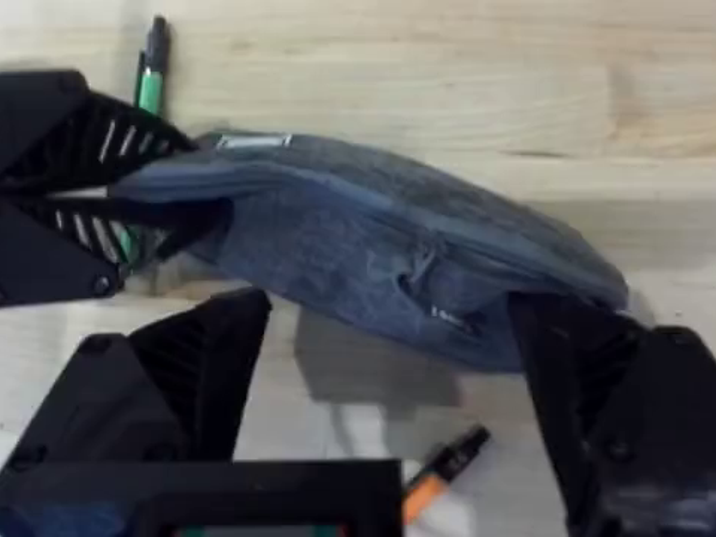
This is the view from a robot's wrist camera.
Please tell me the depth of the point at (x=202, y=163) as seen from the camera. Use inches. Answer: It's roughly 8.6in from the lens.
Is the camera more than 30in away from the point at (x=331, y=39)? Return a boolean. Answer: false
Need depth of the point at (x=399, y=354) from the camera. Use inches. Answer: It's 11.3in away.
